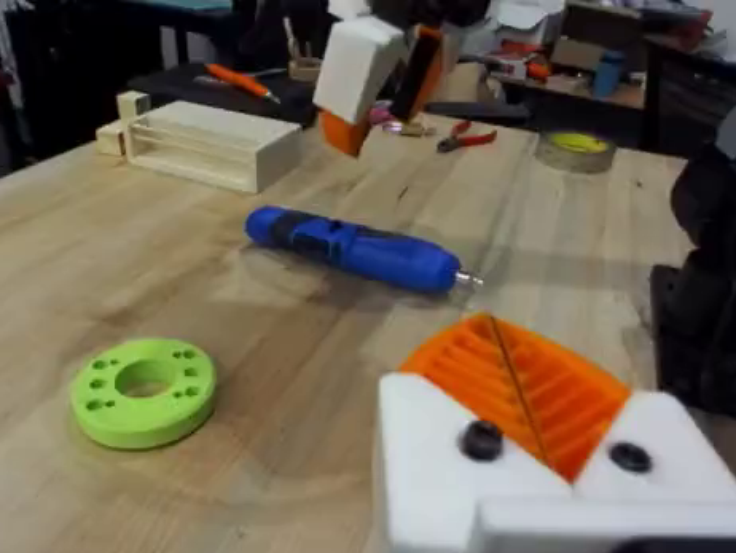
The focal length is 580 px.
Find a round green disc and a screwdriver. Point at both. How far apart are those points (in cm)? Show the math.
Round green disc: pixel (142, 389), depth ≈ 38.8 cm
Screwdriver: pixel (391, 257), depth ≈ 49.7 cm
Difference in the image plane ≈ 19.8 cm
Depth difference = 49.7 - 38.8 = 10.9 cm
Total distance = sqrt(difference in the image plane^2 + depth difference^2) = sqrt(19.8^2 + 10.9^2) = 22.6 cm
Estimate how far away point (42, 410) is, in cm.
37.3
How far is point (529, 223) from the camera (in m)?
0.649
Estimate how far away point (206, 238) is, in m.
0.574
